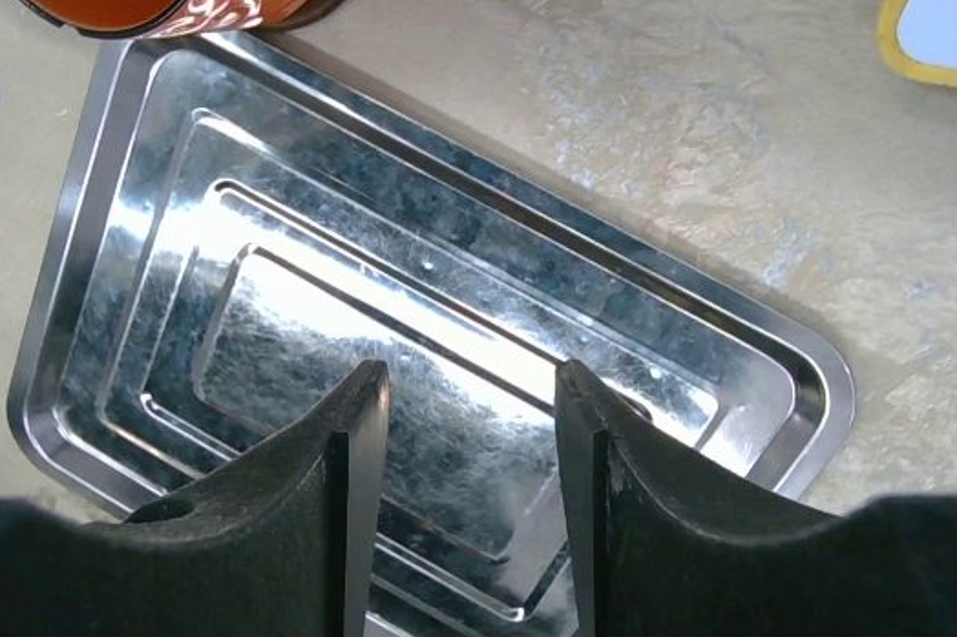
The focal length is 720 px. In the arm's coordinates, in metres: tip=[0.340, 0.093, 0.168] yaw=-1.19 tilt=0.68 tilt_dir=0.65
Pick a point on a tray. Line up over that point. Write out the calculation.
Tray: pixel (263, 232)
Going straight down, the gripper lands at: (553, 247)
Gap right in the image ≈ -0.130 m
Gap up in the image ≈ 0.003 m
Image right, in the arm's axes = (cos(yaw), sin(yaw)) = (cos(-1.19), sin(-1.19)) = (0.372, -0.928)
Image up, in the arm's axes = (-sin(yaw), cos(yaw)) = (0.928, 0.372)
Move = gap right × image right + gap up × image up = -0.130 × (0.372, -0.928) + 0.003 × (0.928, 0.372) = (-0.046, 0.122) m
Target = tip + move = (0.340, 0.093) + (-0.046, 0.122) = (0.294, 0.215) m
Length of the move = √((-0.046)² + 0.122²) = 0.130 m
Lined up to begin with (within 0.02 m)? 0.130 ≥ 0.02, so no
